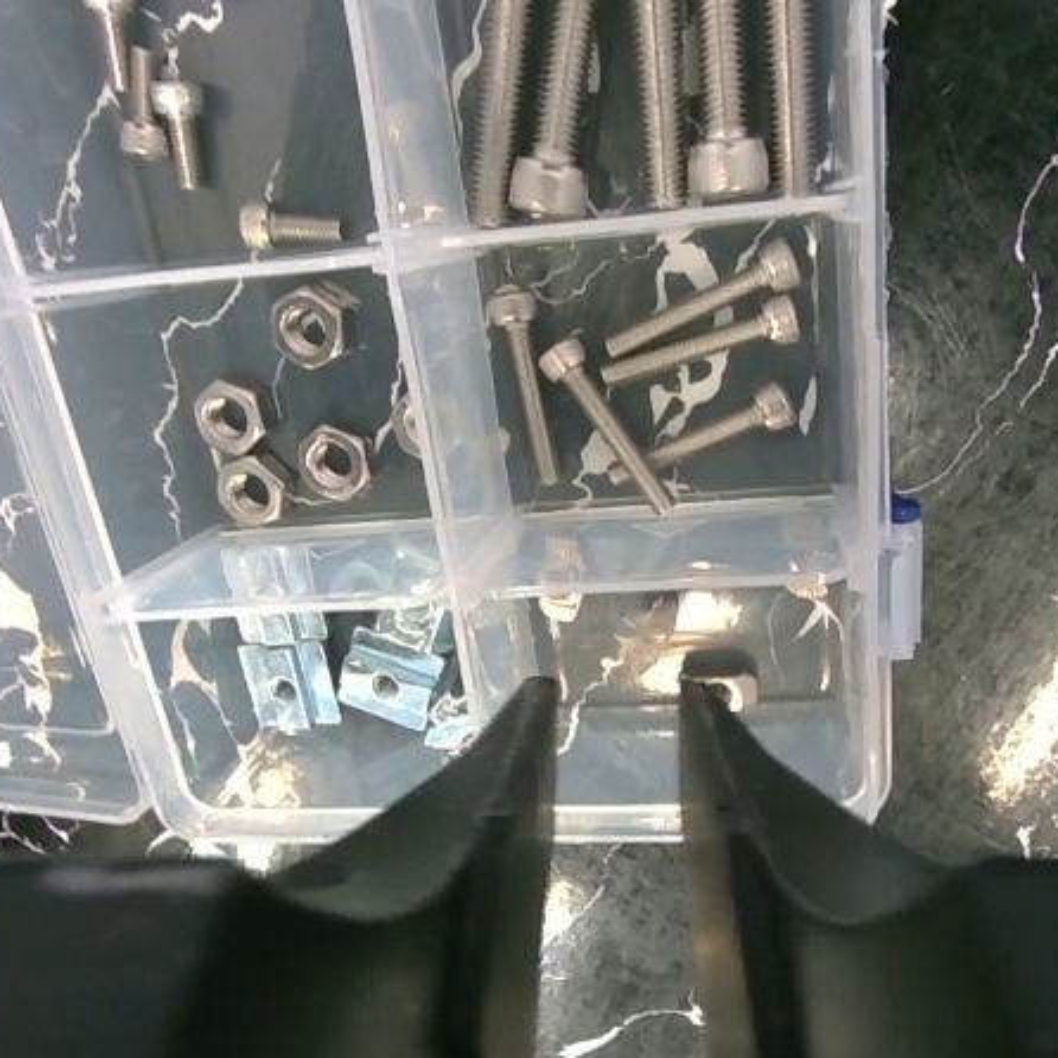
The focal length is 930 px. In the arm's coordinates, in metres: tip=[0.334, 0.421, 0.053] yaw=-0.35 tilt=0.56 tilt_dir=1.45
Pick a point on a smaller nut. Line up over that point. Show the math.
Smaller nut: pixel (335, 456)
Spot straight below the gripper: (645, 613)
Error right in the picture ≈ -0.060 m
Error up in the picture ≈ 0.031 m
Picture right, in the arm's axes = (cos(yaw), sin(yaw)) = (cos(-0.35), sin(-0.35)) = (0.939, -0.343)
Picture up, in the arm's axes = (-sin(yaw), cos(yaw)) = (0.343, 0.939)
Move = error right × picture right + error up × picture up = -0.060 × (0.939, -0.343) + 0.031 × (0.343, 0.939) = (-0.046, 0.050) m
New position = tip + move = (0.334, 0.421) + (-0.046, 0.050) = (0.288, 0.471) m
Distance to move = √((-0.046)² + 0.050²) = 0.068 m
Already lined up (within 0.02 m)? 0.068 ≥ 0.02, so no
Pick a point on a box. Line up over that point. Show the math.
Box: pixel (518, 570)
Spot straight below the gripper: (645, 613)
Error right in the picture ≈ -0.018 m
Error up in the picture ≈ 0.017 m
Picture right, in the arm's axes = (cos(yaw), sin(yaw)) = (cos(-0.35), sin(-0.35)) = (0.939, -0.343)
Picture up, in the arm's axes = (-sin(yaw), cos(yaw)) = (0.343, 0.939)
Move = error right × picture right + error up × picture up = -0.018 × (0.939, -0.343) + 0.017 × (0.343, 0.939) = (-0.011, 0.022) m
New position = tip + move = (0.334, 0.421) + (-0.011, 0.022) = (0.323, 0.443) m
Distance to move = √((-0.011)² + 0.022²) = 0.025 m
Already lined up (within 0.02 m)? 0.025 ≥ 0.02, so no
